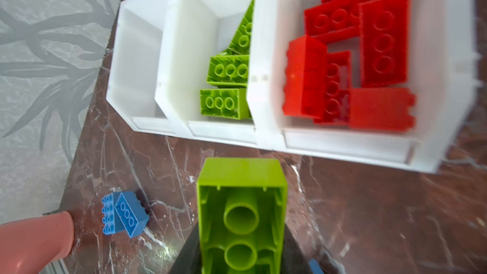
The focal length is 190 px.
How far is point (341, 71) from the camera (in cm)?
18.1
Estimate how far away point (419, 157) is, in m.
0.134
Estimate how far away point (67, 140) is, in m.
0.529
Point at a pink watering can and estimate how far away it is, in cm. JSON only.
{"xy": [21, 245], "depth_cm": 36.6}
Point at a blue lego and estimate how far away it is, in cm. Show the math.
Location: (131, 212)
Opposite edges: (120, 192), (142, 232)
Apparent size = sqrt((142 - 120)^2 + (232 - 192)^2) = 46 px
True size ≈ 7.3 cm
Depth = focal length * true size / apparent size = 190 * 7.3 / 46 = 30.2 cm
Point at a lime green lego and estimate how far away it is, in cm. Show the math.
Location: (242, 186)
Opposite edges: (199, 223), (284, 223)
Apparent size = 284 - 199 = 85 px
True size ≈ 3.1 cm
Depth = focal length * true size / apparent size = 190 * 3.1 / 85 = 6.9 cm
